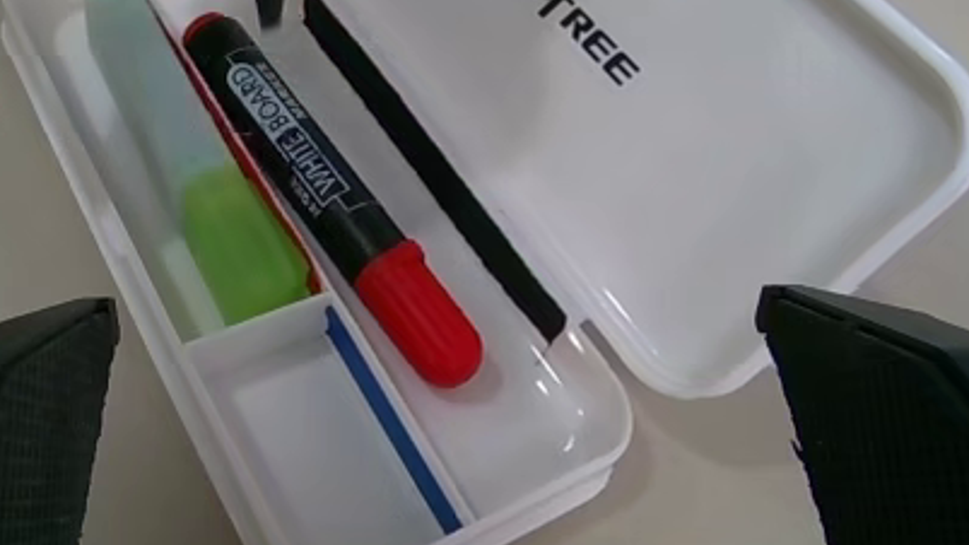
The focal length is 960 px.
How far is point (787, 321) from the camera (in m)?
0.099
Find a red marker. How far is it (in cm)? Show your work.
Position in the image: (295, 153)
Edge pixels: (304, 221), (359, 179)
Span in the image = √((359 - 304)² + (221 - 179)²) = 69 px
Physical span ≈ 1.6 cm
Depth = focal length × physical span / span in the image = 960 × 1.6 / 69 = 22.3 cm
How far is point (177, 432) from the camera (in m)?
0.202
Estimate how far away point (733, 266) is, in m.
0.196
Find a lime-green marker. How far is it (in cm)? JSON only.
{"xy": [251, 266], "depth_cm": 20.3}
